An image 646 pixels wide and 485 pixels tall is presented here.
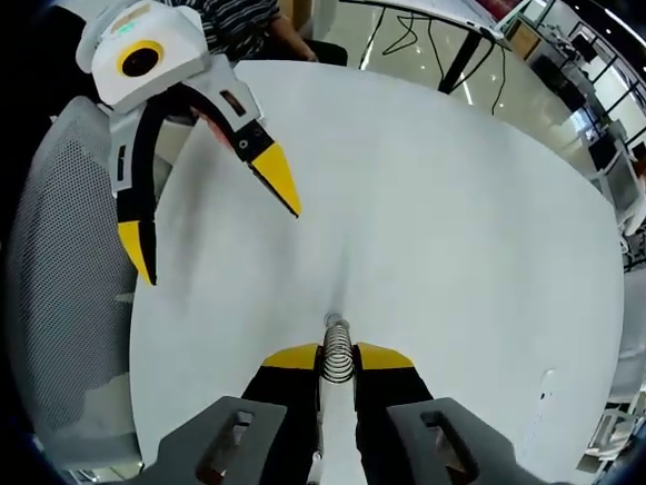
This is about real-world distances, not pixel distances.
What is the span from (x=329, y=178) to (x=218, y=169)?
131 millimetres

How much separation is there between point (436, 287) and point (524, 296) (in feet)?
0.499

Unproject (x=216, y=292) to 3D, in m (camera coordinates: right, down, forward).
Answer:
(-0.105, 0.048, 0.212)

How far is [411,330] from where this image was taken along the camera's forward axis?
210mm

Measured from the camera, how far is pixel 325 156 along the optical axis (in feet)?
0.841

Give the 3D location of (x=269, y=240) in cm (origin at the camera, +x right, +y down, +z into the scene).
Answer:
(-5.2, -0.2, 22.8)

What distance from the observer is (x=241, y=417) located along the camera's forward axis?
0.171 feet

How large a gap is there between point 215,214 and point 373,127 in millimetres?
218

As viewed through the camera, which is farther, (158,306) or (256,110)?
(158,306)

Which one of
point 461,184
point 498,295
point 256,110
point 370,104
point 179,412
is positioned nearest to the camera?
point 256,110

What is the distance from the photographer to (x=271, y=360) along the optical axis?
0.088 meters

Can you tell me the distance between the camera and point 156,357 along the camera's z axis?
0.188m

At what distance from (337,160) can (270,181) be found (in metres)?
0.136

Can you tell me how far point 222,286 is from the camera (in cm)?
21.4

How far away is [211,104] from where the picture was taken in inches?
4.93

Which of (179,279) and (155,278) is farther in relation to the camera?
(179,279)

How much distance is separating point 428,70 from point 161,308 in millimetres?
2009

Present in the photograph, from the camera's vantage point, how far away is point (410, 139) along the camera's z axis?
0.889 feet

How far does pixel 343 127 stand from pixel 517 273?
0.980ft

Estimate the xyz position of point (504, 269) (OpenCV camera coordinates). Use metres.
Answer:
(0.227, 0.034, 0.231)

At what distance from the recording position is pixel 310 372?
0.081m

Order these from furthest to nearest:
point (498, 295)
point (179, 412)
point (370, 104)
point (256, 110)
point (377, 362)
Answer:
point (370, 104)
point (498, 295)
point (179, 412)
point (256, 110)
point (377, 362)

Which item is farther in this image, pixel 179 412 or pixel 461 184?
pixel 461 184
